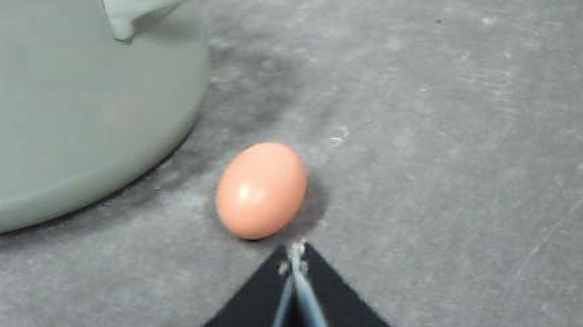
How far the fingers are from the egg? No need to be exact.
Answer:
16 centimetres
